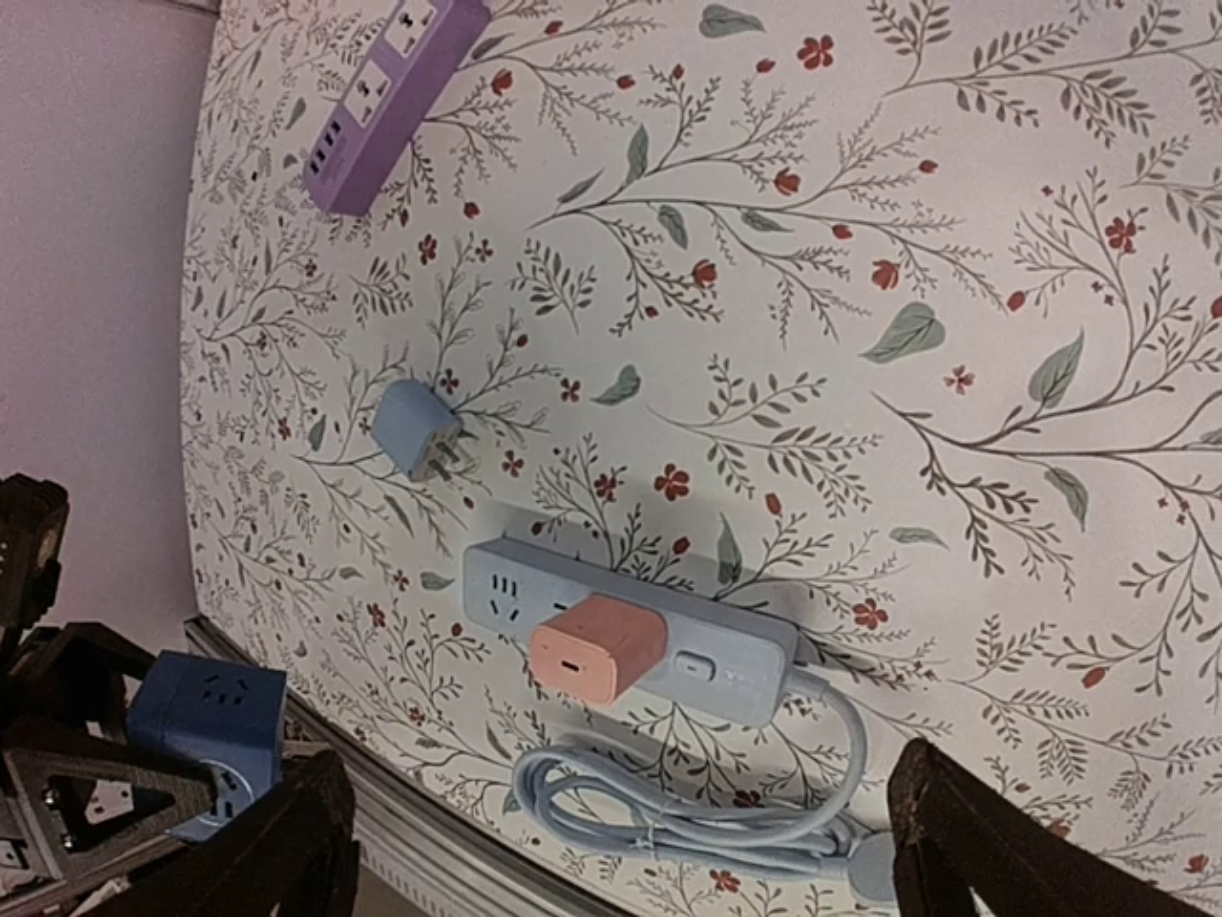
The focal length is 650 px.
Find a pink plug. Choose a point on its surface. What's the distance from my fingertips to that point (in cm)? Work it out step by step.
Where the fingertips would meet: pixel (621, 791), depth ~ 9.3 cm
Pink plug: pixel (596, 648), depth ~ 24.1 cm
Ahead = object depth - fingertip depth = 24.1 - 9.3 = 14.8 cm
Right of the fingertips ~ -0.8 cm
Down from the fingertips ~ 2.1 cm
Distance = sqrt(ahead**2 + right**2 + down**2) = sqrt(14.8**2 + (-0.8)**2 + 2.1**2) = 15.0 cm
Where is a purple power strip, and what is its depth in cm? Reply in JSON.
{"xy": [426, 39], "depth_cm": 29.9}
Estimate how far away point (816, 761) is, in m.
0.272
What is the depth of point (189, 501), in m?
0.594
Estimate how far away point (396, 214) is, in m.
0.367
